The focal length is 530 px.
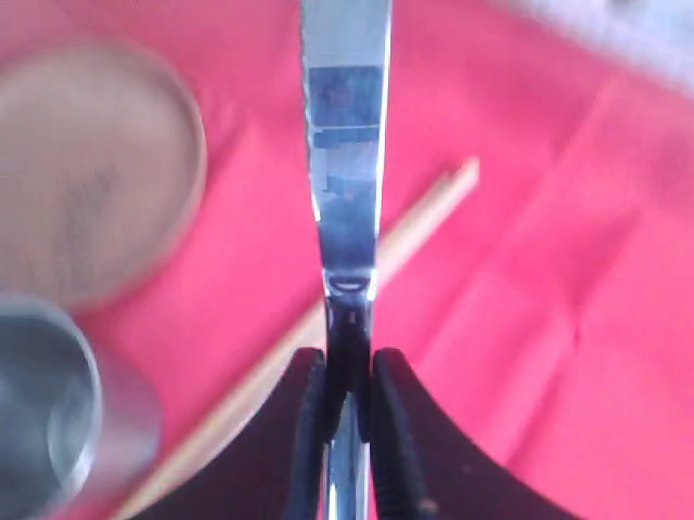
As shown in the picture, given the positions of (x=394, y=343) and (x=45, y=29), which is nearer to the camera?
(x=394, y=343)

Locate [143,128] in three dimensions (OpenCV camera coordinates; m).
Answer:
(-0.111, -0.061, 0.298)

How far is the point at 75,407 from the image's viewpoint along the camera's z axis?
256 mm

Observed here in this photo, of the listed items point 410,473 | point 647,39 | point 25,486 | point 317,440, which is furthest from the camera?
point 647,39

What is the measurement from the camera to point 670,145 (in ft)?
0.88

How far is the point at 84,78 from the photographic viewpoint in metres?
0.31

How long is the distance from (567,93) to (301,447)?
0.26m

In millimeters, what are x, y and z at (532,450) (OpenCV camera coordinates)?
(82, 92, 233)

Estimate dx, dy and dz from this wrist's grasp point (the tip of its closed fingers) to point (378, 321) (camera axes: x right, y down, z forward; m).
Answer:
(0.015, 0.006, 0.138)

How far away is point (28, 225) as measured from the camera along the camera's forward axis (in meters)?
0.29

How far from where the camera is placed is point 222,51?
1.028 ft

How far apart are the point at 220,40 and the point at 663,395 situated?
0.959 feet

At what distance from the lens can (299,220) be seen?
27.8 centimetres

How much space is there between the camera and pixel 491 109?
28.6 cm

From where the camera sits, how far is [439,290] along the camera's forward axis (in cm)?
26.0

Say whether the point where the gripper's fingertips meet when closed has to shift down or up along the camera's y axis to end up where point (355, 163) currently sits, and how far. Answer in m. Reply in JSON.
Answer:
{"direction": "up", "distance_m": 0.046}

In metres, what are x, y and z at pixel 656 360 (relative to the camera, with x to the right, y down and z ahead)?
(0.139, 0.054, 0.240)

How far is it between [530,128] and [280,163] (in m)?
0.13

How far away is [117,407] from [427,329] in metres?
0.14

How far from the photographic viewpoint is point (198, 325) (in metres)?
0.27

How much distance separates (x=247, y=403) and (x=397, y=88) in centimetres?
18.2

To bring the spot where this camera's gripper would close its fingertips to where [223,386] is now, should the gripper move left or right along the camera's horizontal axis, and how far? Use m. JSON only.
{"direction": "left", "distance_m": 0.059}

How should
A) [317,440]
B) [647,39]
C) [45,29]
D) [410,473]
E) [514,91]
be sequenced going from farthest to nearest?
[45,29]
[514,91]
[647,39]
[317,440]
[410,473]

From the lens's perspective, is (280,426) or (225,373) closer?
(280,426)

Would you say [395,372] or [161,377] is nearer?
[395,372]

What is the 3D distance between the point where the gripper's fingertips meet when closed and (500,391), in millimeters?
144

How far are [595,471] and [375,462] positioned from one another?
6.62 inches
